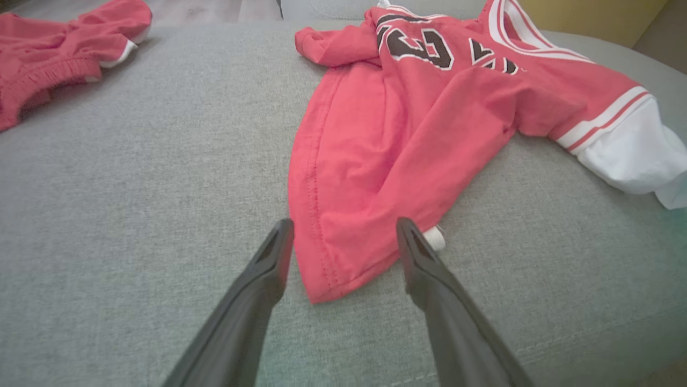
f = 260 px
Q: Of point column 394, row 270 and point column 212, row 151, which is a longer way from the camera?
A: point column 212, row 151
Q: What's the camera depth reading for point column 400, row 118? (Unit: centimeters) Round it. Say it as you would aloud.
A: nineteen centimetres
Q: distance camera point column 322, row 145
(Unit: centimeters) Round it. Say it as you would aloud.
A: eighteen centimetres
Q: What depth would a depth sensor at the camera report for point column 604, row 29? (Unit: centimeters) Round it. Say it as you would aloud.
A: sixty centimetres
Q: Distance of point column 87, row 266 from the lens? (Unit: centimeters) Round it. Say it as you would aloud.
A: thirteen centimetres
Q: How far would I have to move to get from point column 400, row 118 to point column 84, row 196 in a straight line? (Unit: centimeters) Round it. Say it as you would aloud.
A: twenty-one centimetres
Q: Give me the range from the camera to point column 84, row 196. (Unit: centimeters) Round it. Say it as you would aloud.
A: fifteen centimetres
